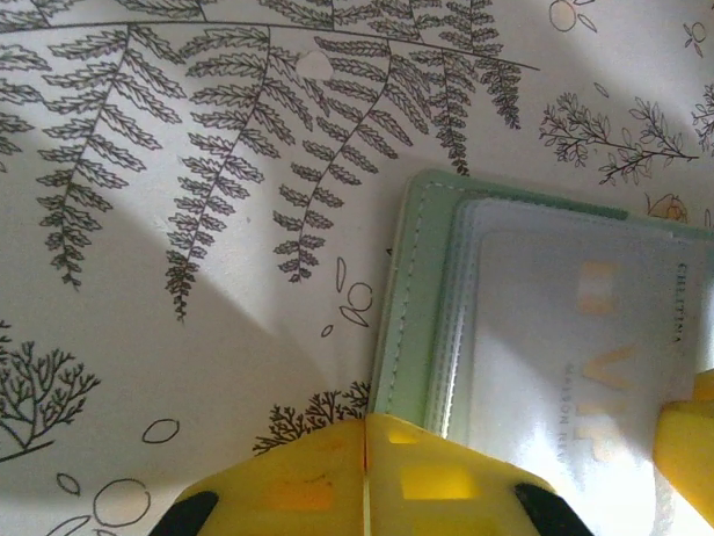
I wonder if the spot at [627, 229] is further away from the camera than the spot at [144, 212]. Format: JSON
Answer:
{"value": true}
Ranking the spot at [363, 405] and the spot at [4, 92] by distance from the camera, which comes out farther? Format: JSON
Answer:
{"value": "spot at [363, 405]"}
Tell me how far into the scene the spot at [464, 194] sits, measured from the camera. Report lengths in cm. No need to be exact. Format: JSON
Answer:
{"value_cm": 10}
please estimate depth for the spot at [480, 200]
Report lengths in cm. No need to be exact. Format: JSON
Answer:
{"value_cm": 9}
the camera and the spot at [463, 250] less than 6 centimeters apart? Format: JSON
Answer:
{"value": false}
